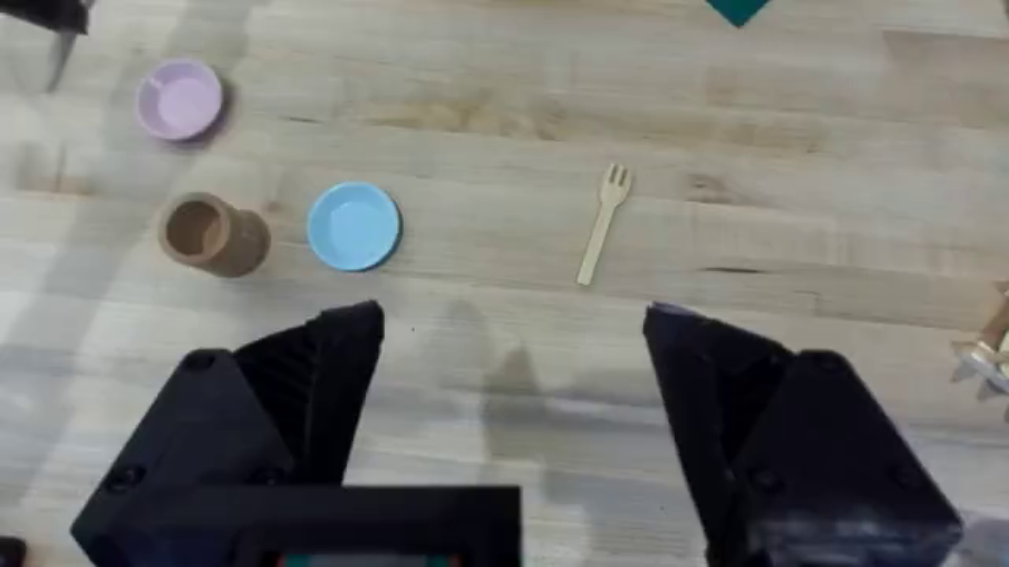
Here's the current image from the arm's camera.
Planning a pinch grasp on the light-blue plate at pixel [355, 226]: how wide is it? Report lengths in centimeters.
Approximately 8.0 centimeters.
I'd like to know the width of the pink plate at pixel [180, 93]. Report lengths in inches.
Close to 3.0 inches.
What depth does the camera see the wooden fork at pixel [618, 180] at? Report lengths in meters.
Roughly 0.503 meters.
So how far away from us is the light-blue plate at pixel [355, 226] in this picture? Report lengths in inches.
The depth is 19.7 inches.
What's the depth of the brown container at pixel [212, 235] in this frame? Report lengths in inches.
That's 18.9 inches.
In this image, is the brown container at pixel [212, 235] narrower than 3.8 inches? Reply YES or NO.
YES
